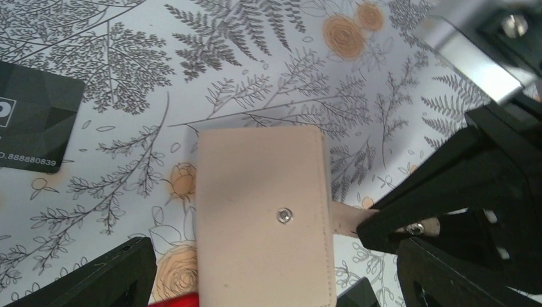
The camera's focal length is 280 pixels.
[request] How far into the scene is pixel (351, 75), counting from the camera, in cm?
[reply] roughly 22.7 centimeters
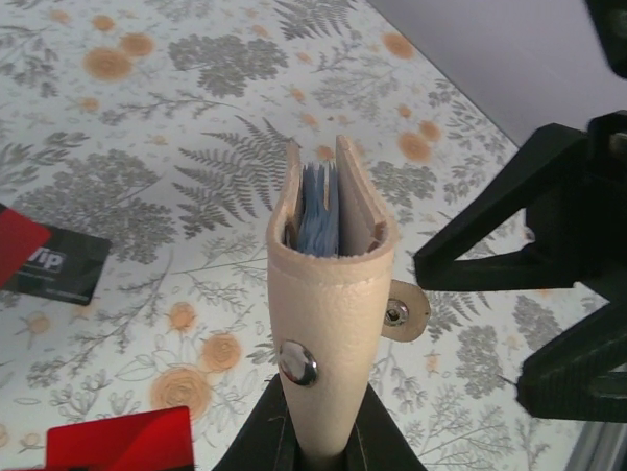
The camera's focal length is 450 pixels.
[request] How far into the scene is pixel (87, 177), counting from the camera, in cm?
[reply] roughly 35.8 centimeters
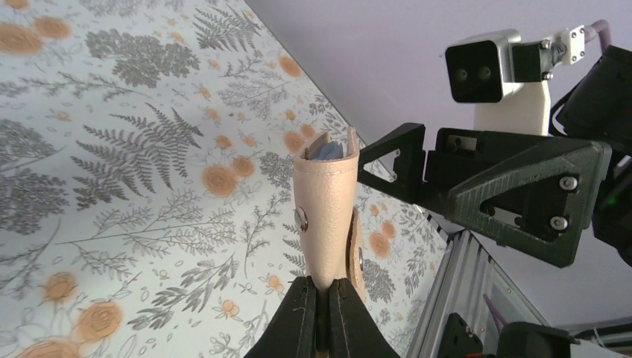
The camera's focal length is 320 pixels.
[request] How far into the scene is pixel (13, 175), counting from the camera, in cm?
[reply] roughly 26.0 centimeters
